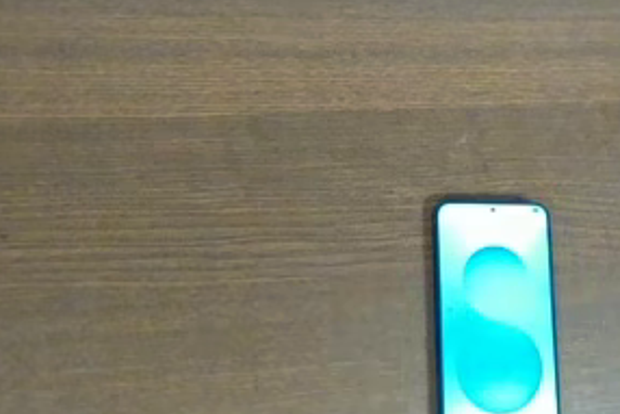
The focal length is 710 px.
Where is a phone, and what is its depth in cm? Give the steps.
Pixel: (493, 280)
Opposite edges: (436, 330), (557, 327)
Apparent size = sqrt((557 - 436)^2 + (330 - 327)^2) = 121 px
Real size: about 7.8 cm
Depth = focal length * real size / apparent size = 710 * 7.8 / 121 = 45.8 cm
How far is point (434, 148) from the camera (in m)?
0.458
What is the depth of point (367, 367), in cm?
42.8
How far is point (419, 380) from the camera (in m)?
0.431
